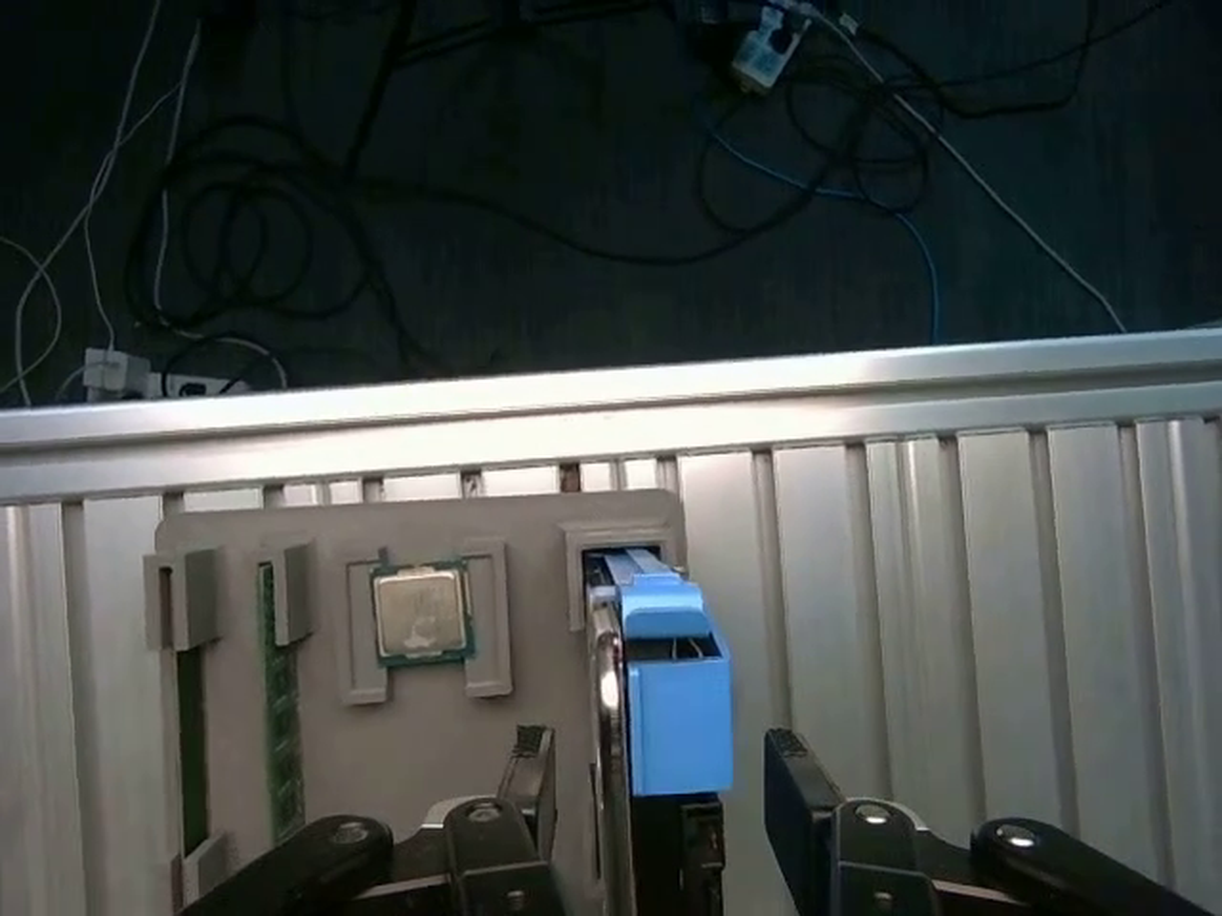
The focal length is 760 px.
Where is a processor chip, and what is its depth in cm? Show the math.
Location: (422, 611)
Edge pixels: (418, 567), (422, 659)
Size in pixels = √((422 − 418)² + (659 − 567)²) = 92 px
Real size ≈ 3.5 cm
Depth = focal length × real size / size in pixels = 760 × 3.5 / 92 = 28.9 cm
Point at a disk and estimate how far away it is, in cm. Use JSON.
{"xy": [673, 689], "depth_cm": 14.8}
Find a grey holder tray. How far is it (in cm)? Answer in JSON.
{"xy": [518, 537], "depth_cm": 29.8}
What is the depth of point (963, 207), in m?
1.18
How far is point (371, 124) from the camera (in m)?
1.14
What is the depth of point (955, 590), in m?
0.31
